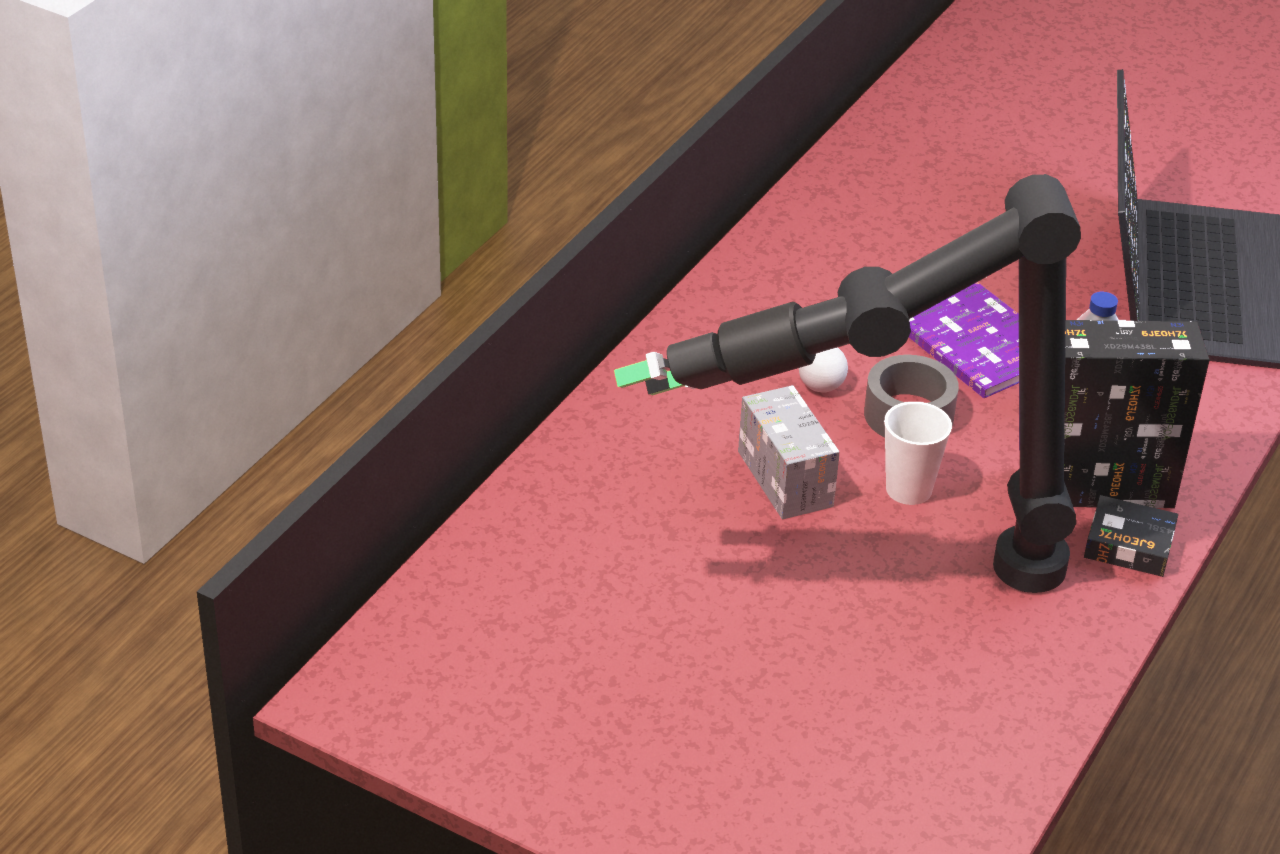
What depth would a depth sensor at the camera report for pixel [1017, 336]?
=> ~282 centimetres
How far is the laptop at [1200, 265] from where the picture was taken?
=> ~295 centimetres
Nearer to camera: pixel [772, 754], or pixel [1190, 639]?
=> pixel [772, 754]
